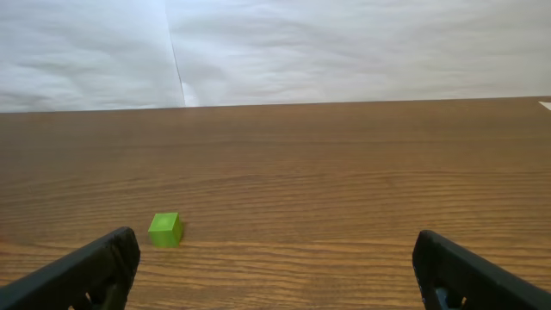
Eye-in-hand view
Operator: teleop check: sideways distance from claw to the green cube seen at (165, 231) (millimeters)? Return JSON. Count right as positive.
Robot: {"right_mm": -121}
